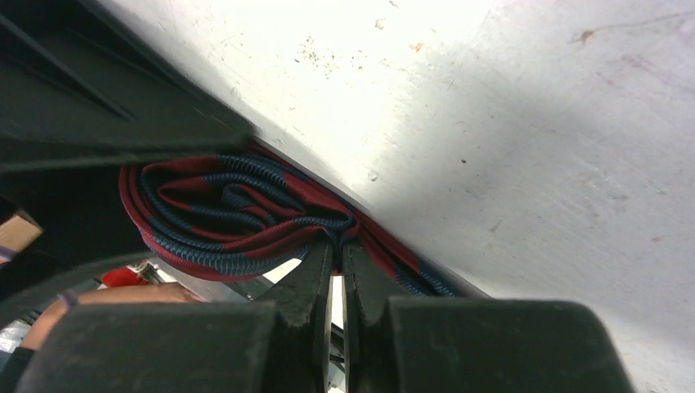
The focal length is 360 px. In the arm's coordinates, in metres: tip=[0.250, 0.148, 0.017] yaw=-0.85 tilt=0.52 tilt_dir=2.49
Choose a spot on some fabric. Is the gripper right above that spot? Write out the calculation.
Fabric: pixel (230, 212)
Going straight down, the gripper lands at: (345, 227)
Gap right in the image ≈ -0.040 m
Gap up in the image ≈ 0.014 m
Image right, in the arm's axes = (cos(yaw), sin(yaw)) = (cos(-0.85), sin(-0.85)) = (0.660, -0.751)
Image up, in the arm's axes = (-sin(yaw), cos(yaw)) = (0.751, 0.660)
Move = gap right × image right + gap up × image up = -0.040 × (0.660, -0.751) + 0.014 × (0.751, 0.660) = (-0.016, 0.039) m
Target = tip + move = (0.250, 0.148) + (-0.016, 0.039) = (0.234, 0.187) m
Distance to move = √((-0.016)² + 0.039²) = 0.042 m
Lined up (within 0.02 m)? 0.042 ≥ 0.02, so no
